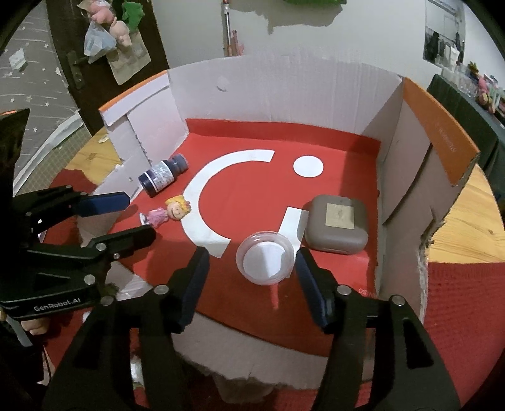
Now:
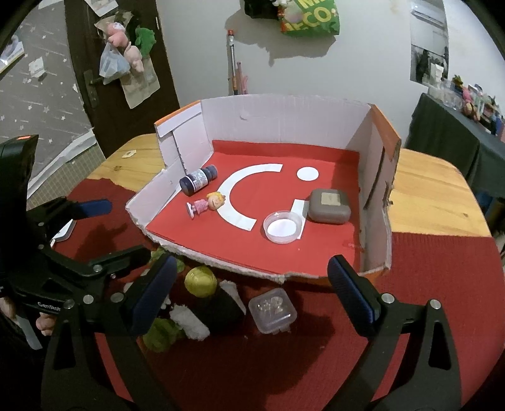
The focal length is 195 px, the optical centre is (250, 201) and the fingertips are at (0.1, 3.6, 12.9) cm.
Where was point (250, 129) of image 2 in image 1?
[232, 102]
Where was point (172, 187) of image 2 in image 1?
[133, 184]
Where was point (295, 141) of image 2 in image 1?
[293, 119]
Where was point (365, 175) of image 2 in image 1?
[388, 173]
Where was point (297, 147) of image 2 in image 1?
[295, 128]
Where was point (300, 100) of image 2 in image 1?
[298, 64]
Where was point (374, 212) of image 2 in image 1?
[401, 241]
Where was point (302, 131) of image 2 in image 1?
[301, 107]
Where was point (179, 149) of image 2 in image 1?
[138, 136]
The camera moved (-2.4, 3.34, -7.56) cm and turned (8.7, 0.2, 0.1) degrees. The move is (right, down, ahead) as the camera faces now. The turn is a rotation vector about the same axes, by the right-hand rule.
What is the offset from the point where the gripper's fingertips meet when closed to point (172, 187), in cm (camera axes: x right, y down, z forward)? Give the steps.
In image 1: (133, 184)
Lens distortion: too large to triangulate
Estimated depth ≈ 28.2 cm
Right of the camera ≈ -12.0 cm
Down from the camera ≈ -2.2 cm
From the fingertips = (right, down, depth) − fingertips = (-12.0, -2.2, 28.2) − (0.1, 3.6, 12.9) = (-12.1, -5.8, 15.3) cm
Between the fingers? no
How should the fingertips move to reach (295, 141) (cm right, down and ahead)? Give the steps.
In image 1: (293, 119)
Lens distortion: too large to triangulate
Estimated depth ≈ 28.8 cm
Right of the camera ≈ 7.0 cm
Down from the camera ≈ -9.4 cm
From the fingertips = (right, down, depth) − fingertips = (7.0, -9.4, 28.8) − (0.1, 3.6, 12.9) = (6.9, -13.0, 15.9) cm
Between the fingers? no
